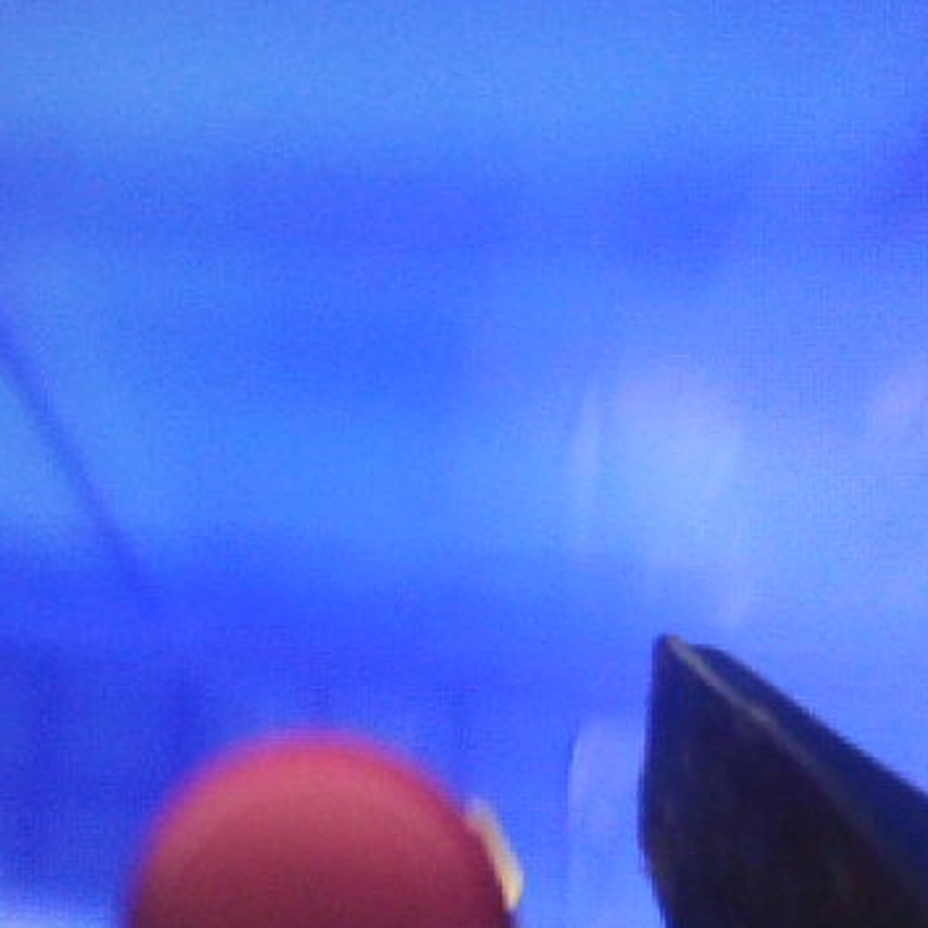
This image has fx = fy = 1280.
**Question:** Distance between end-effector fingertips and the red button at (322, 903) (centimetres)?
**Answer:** 1.9 cm

